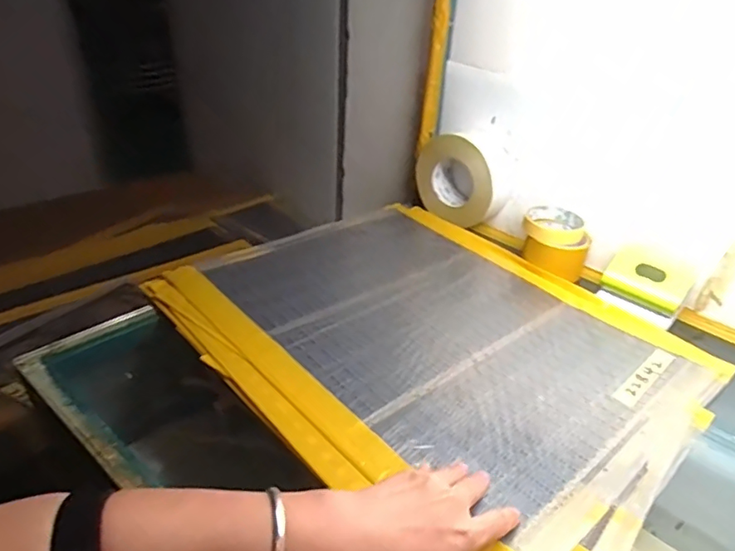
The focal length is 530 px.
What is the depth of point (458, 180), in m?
0.791
